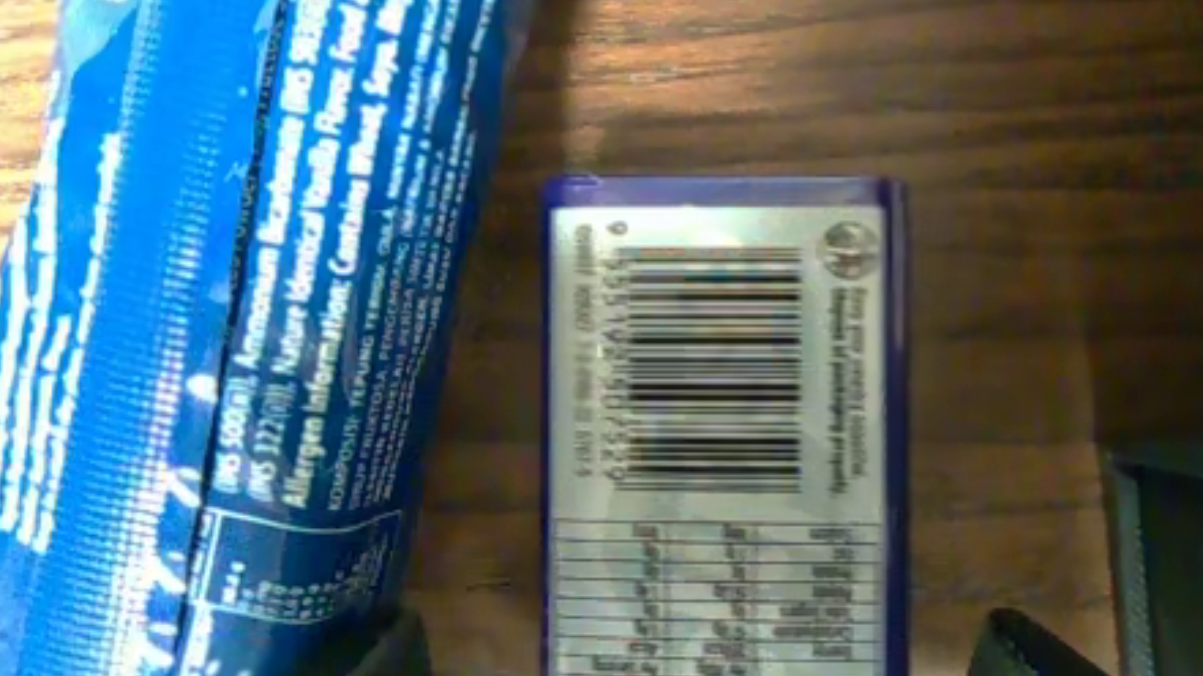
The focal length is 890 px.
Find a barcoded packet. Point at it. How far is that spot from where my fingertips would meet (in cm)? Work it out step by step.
Where the fingertips would meet: at (683, 658), depth ≈ 9.5 cm
Barcoded packet: at (726, 399), depth ≈ 9.1 cm
Forward = object depth - fingertip depth = 9.1 - 9.5 = -0.4 cm
Right of the fingertips ≈ 0.4 cm
Down from the fingertips ≈ -2.8 cm
Straight-line distance = sqrt(forward^2 + right^2 + down^2) = sqrt((-0.4)^2 + 0.4^2 + (-2.8)^2) = 2.9 cm
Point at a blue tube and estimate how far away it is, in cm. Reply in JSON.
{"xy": [222, 344], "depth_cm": 7.6}
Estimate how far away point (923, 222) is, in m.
0.113
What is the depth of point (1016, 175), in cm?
11.2
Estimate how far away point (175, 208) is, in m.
0.075
